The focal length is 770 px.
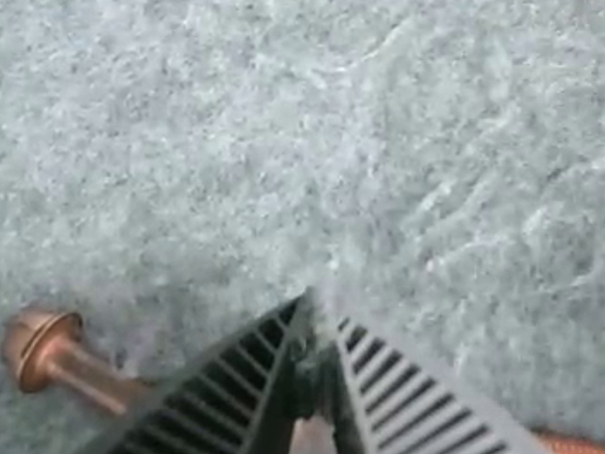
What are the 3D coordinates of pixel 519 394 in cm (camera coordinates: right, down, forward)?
(4.6, 3.6, 16.4)

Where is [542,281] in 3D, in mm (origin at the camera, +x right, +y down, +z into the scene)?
(53, 12, 171)

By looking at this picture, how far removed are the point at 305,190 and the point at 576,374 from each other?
2.93 inches

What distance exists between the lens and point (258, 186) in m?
0.19

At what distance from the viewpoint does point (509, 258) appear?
173 mm

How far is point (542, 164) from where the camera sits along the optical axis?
17.9 cm

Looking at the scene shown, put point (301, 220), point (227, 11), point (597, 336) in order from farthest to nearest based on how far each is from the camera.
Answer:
point (227, 11) > point (301, 220) > point (597, 336)

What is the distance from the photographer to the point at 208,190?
0.19 meters

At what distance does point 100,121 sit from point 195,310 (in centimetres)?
5.8

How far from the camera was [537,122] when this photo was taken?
7.19 inches

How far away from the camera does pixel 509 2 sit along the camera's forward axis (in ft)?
0.64

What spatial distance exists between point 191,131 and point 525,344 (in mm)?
97

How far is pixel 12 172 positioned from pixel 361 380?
132 millimetres

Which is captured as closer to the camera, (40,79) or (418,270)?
(418,270)

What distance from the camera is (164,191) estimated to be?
7.66 inches

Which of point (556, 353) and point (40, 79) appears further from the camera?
point (40, 79)

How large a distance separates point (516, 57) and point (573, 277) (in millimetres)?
57

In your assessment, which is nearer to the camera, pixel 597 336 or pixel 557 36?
pixel 597 336

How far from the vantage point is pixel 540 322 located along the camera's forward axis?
168mm

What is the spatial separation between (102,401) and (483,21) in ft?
0.42

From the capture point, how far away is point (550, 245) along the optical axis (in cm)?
17.3

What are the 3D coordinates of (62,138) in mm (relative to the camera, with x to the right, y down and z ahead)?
(-62, -23, 205)

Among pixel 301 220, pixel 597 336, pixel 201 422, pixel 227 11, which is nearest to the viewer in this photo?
pixel 201 422
